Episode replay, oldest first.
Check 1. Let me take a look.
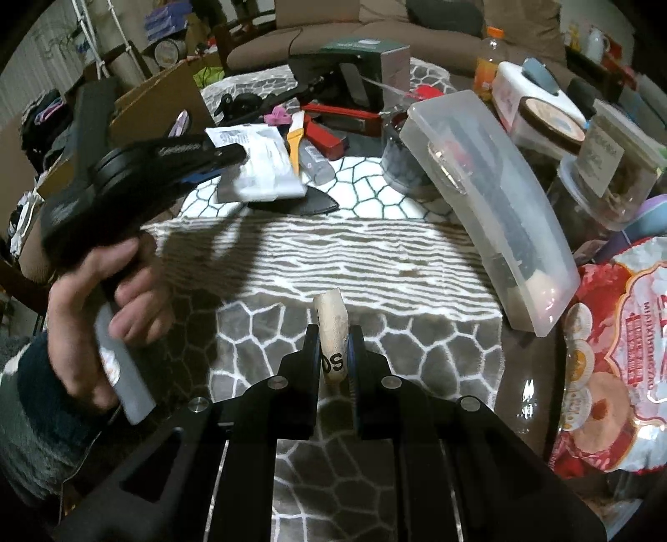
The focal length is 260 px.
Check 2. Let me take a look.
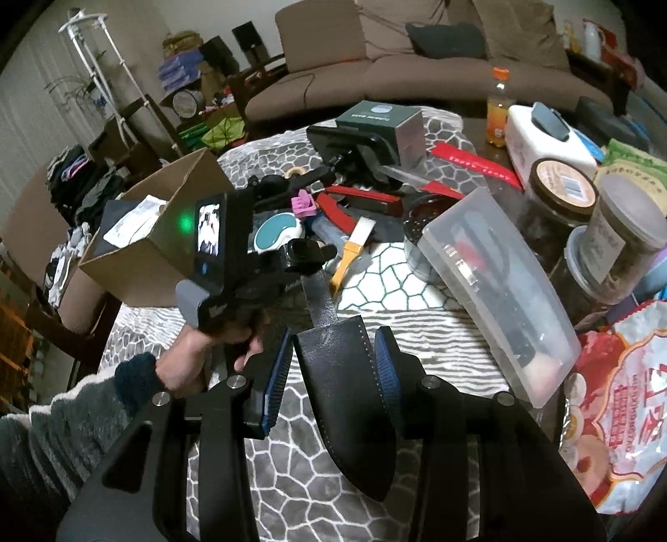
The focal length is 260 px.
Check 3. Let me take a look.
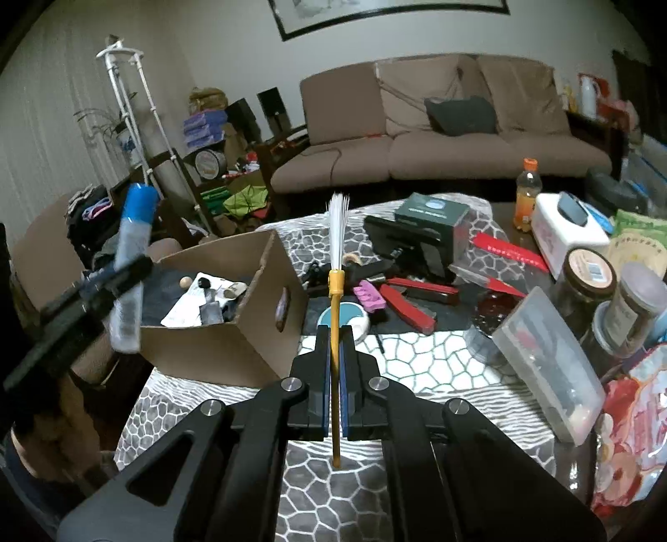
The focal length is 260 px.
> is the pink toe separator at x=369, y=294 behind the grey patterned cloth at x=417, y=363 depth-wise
Yes
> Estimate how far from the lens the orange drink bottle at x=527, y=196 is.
The scene depth at the orange drink bottle at x=527, y=196 is 40.6 cm.
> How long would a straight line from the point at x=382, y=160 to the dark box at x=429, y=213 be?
The direct distance between the point at x=382, y=160 and the dark box at x=429, y=213 works out to 79.5 cm.
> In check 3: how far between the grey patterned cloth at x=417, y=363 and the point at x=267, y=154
The distance of the grey patterned cloth at x=417, y=363 from the point at x=267, y=154 is about 129.0 cm.
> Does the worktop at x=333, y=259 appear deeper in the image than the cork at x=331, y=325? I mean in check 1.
Yes
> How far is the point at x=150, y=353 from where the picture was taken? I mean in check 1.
From the lens, the point at x=150, y=353 is about 12.1 cm away.
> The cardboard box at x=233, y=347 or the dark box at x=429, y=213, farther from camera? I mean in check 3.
Comparing the dark box at x=429, y=213 and the cardboard box at x=233, y=347, the more distant object is the dark box.
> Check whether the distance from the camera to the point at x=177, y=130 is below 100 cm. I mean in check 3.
No
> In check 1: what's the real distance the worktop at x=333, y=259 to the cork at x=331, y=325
Taking depth into account, the worktop at x=333, y=259 and the cork at x=331, y=325 are 9.4 cm apart.
